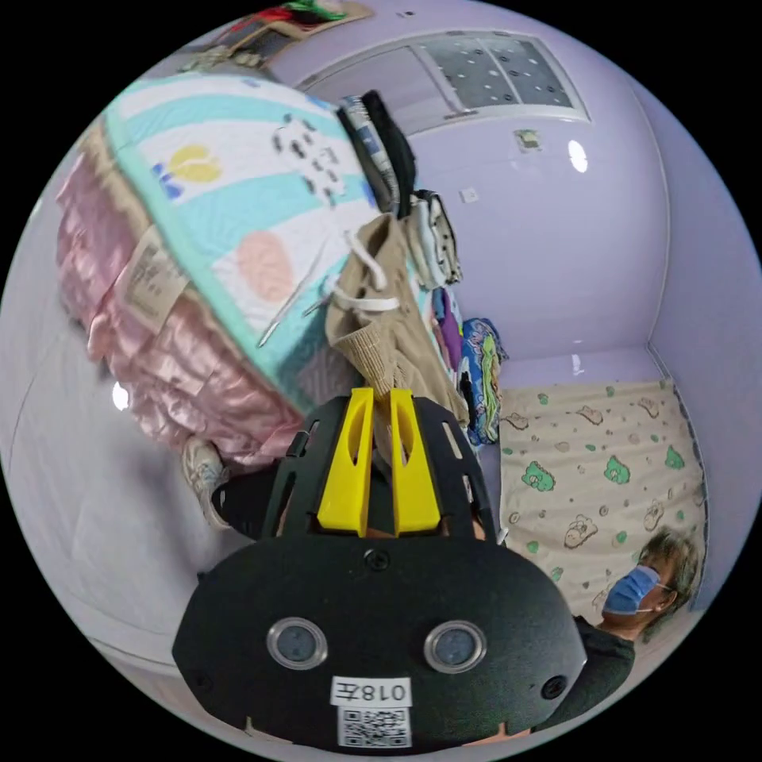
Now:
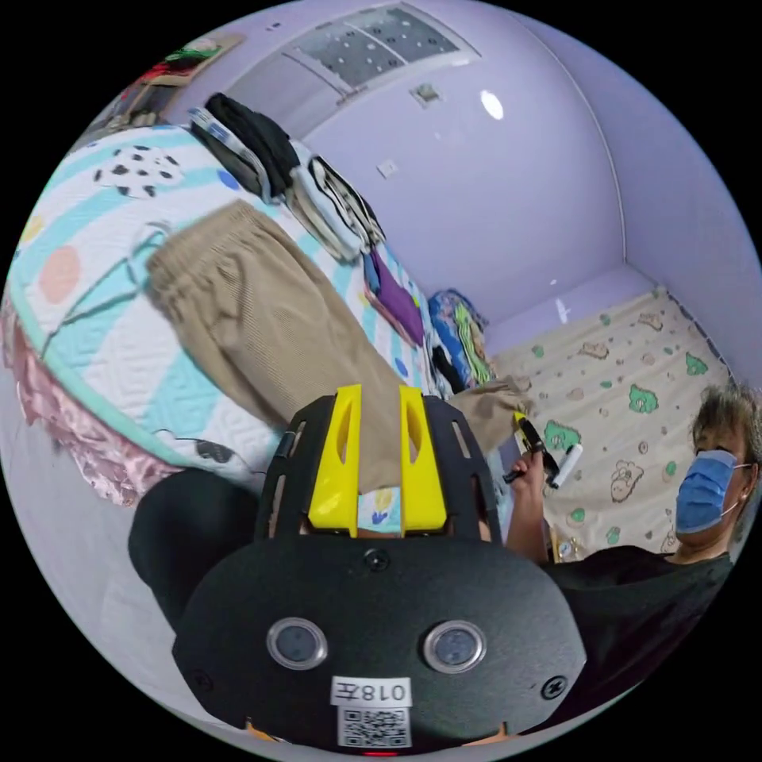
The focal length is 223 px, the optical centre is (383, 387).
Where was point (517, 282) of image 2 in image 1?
[545, 332]
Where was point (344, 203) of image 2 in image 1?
[442, 242]
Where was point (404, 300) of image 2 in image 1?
[455, 330]
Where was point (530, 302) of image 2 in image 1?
[550, 351]
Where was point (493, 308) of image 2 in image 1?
[516, 346]
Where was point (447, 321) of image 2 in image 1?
[475, 348]
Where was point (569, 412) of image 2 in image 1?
[552, 459]
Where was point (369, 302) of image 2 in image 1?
[432, 326]
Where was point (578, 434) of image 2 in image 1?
[553, 480]
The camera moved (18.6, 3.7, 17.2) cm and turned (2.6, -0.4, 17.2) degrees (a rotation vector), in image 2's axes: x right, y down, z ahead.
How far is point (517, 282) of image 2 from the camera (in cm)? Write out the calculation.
In image 1: (545, 332)
Lens distortion: too large to triangulate
Depth ≈ 184.1 cm
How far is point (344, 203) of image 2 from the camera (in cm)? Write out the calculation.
In image 1: (442, 242)
Lens distortion: too large to triangulate
Depth ≈ 56.3 cm
